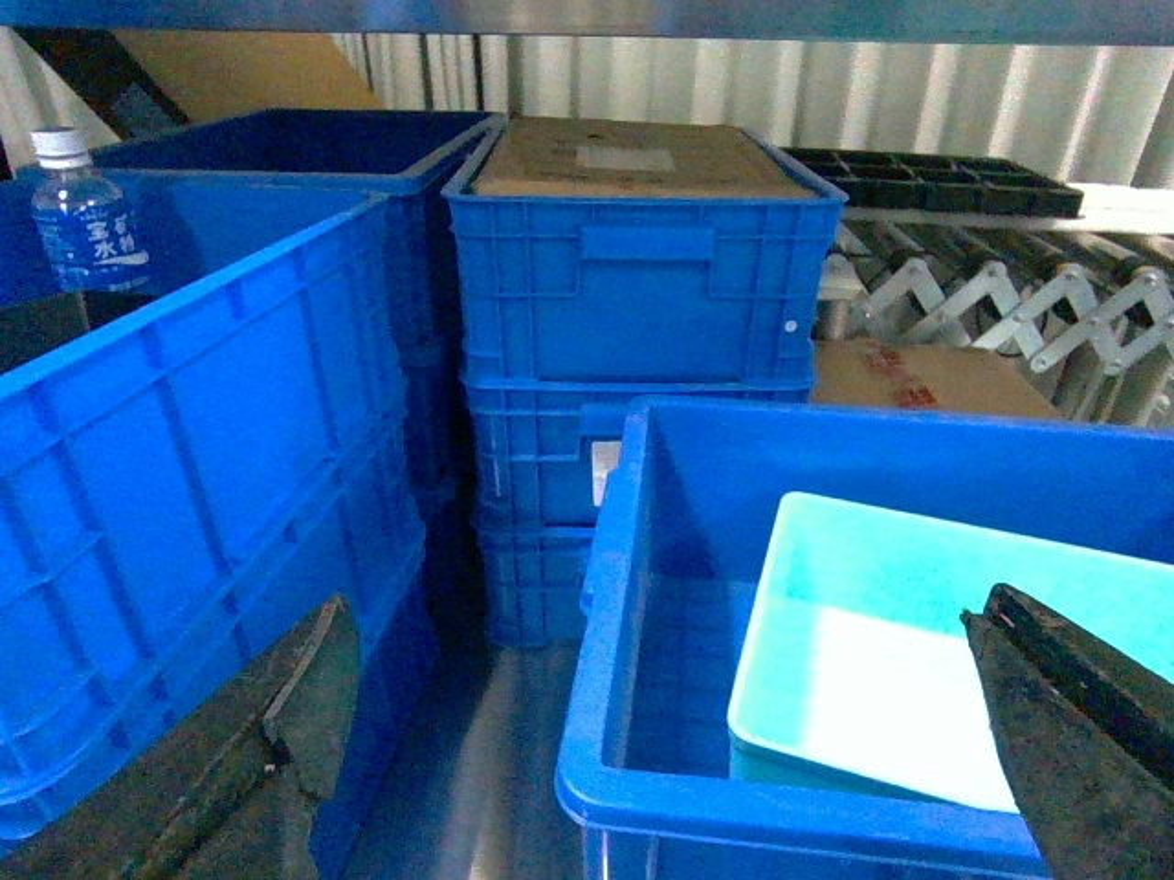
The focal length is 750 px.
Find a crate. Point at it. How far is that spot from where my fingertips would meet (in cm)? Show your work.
Where the fingertips would meet: pixel (669, 627), depth ≈ 10.0 cm
Crate: pixel (580, 288), depth ≈ 61.0 cm
Ahead = object depth - fingertip depth = 61.0 - 10.0 = 51.0 cm
Right of the fingertips ≈ -2.8 cm
Down from the fingertips ≈ -16.2 cm
Total distance = √(ahead² + right² + down²) = √(51.0² + (-2.8)² + (-16.2)²) = 53.6 cm
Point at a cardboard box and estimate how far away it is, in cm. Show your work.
Pixel: (543, 156)
Edges: (491, 156), (773, 161)
Apparent span = √((773 - 491)² + (161 - 156)²) = 282 px
Physical span ≈ 28.3 cm
Depth = focal length × physical span / apparent span = 750 × 28.3 / 282 = 75.3 cm
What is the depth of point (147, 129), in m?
1.04
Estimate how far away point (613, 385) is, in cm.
64.8
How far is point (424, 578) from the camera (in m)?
0.76
